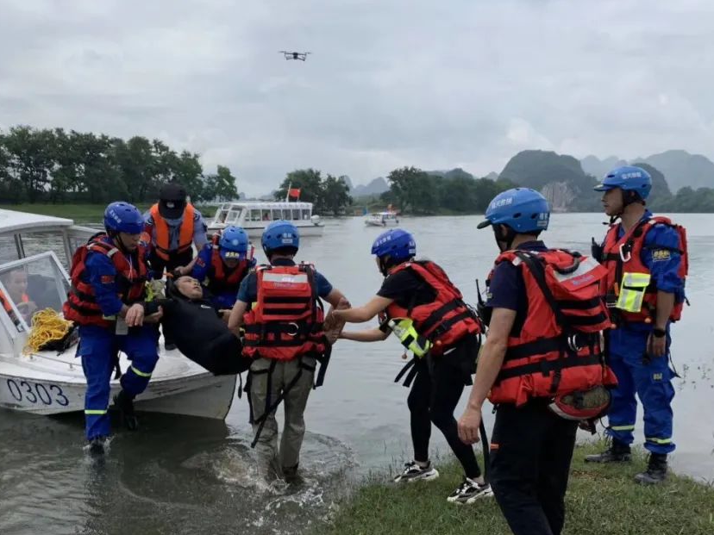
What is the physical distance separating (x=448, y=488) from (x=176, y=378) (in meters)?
3.11

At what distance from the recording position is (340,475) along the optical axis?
614 cm

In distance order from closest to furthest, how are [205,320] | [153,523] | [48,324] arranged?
[153,523] → [205,320] → [48,324]

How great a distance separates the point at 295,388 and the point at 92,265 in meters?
2.18

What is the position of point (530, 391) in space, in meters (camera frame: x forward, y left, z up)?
(3.38, -0.88, -0.64)

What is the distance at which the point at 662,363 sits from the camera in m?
5.50

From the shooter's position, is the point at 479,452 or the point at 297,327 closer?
the point at 297,327

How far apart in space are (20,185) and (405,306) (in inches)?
3136

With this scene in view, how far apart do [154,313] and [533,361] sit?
13.1 feet

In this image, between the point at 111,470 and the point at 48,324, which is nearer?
the point at 111,470

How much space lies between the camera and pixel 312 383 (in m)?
5.49

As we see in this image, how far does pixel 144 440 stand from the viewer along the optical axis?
271 inches

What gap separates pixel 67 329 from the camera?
776cm

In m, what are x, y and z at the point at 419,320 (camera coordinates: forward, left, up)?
(4.93, -0.46, -0.40)

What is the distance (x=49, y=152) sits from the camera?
75679 mm

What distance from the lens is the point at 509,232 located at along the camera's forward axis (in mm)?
3784

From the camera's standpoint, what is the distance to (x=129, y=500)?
5.51 m

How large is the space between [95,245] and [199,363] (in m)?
1.44

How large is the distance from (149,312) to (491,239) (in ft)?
157

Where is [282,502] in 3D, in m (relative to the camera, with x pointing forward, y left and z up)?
(5.45, 0.63, -1.99)

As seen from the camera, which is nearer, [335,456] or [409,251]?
[409,251]

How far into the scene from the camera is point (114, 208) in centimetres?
604

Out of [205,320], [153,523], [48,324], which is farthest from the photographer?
[48,324]
